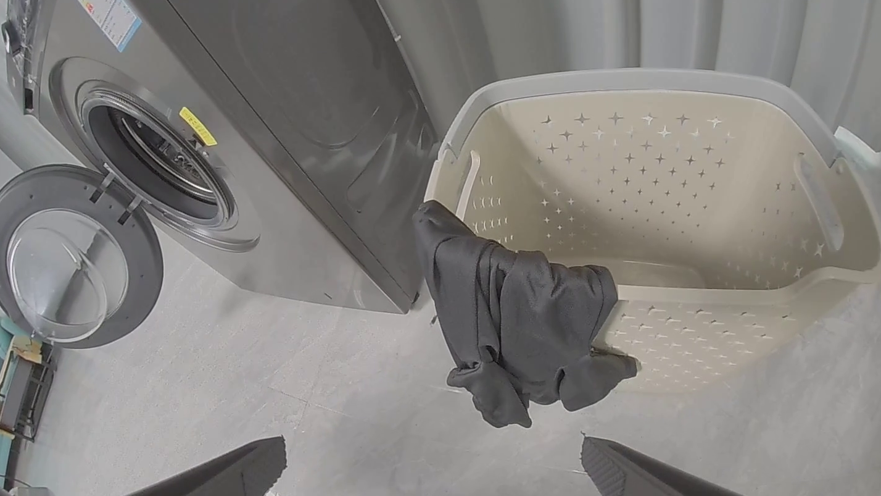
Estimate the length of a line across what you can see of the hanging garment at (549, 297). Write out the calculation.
True size ≈ 14.1 cm
Opposite edges: (438, 323), (614, 283)
Size in pixels = √((614 − 438)² + (323 − 283)²) = 180 px
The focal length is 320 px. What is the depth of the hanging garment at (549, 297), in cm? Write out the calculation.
Depth = focal length × true size ÷ size in pixels = 320 × 14.1 ÷ 180 = 25.1 cm
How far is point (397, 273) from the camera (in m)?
0.575
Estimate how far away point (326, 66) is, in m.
0.377
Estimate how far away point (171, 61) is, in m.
0.215
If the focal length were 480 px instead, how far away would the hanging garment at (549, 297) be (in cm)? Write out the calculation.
Depth = focal length × true size ÷ size in pixels = 480 × 14.1 ÷ 180 = 37.6 cm
